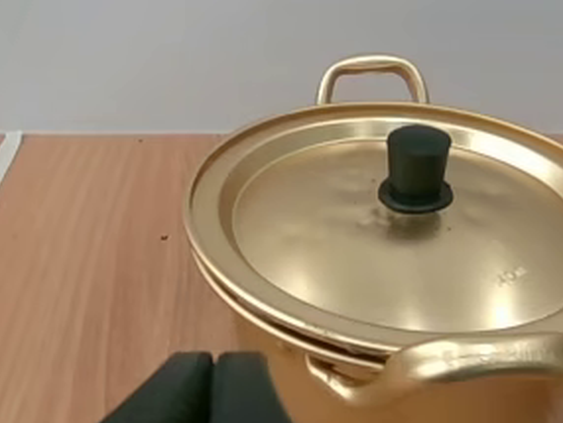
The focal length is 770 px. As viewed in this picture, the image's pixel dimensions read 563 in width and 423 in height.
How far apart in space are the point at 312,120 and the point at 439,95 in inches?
6.90

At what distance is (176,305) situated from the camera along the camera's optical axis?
350 mm

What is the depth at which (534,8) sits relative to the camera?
1.488ft

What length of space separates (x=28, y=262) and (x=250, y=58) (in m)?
0.183

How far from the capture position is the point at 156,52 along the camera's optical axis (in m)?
0.465

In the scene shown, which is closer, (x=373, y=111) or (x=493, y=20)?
(x=373, y=111)

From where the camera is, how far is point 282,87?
18.84 inches

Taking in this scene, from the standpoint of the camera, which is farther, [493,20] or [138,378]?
[493,20]

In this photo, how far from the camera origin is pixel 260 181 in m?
0.306

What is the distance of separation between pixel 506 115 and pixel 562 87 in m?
0.038

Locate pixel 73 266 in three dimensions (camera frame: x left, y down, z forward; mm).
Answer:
(100, 27, 374)

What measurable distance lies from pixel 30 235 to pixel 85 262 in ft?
0.135

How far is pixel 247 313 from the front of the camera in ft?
0.799

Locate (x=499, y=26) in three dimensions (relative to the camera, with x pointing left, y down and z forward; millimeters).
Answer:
(-132, -112, 460)

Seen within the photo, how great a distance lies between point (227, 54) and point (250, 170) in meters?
0.175

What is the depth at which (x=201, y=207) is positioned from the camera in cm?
28.3

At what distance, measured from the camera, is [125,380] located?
30.9 centimetres

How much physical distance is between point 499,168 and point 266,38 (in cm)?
19.5

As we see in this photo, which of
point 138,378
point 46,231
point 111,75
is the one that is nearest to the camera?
point 138,378

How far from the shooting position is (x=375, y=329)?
0.742 feet

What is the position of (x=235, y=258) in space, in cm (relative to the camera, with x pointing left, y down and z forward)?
(1.5, 1.6, 25.9)

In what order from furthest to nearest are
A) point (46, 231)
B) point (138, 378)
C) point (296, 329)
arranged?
point (46, 231)
point (138, 378)
point (296, 329)

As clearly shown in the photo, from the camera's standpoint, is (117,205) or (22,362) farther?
(117,205)
